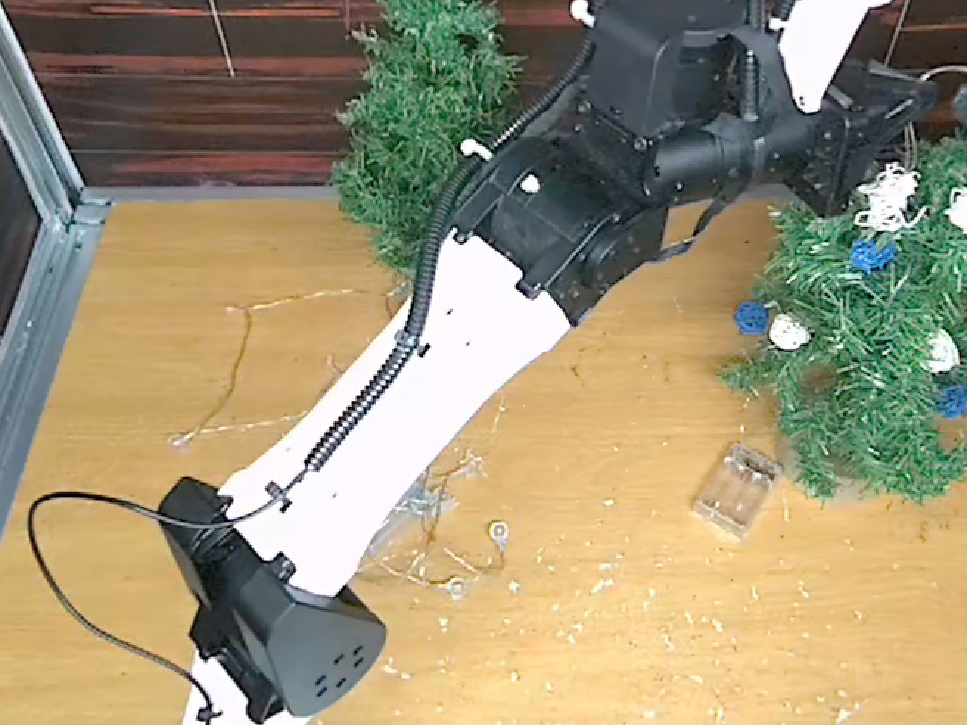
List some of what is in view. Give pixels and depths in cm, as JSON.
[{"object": "right clear battery box", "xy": [739, 481], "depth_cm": 98.4}]
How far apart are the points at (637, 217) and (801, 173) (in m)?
0.12
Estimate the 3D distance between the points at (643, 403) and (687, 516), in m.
0.13
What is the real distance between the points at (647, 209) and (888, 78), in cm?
18.4
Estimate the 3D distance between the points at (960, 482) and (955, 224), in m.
0.24
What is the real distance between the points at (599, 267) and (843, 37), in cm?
18.0
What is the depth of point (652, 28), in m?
0.49
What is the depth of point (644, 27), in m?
0.49
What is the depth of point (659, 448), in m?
1.01
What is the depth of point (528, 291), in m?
0.50
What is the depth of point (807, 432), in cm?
85.9
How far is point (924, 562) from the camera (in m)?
0.95
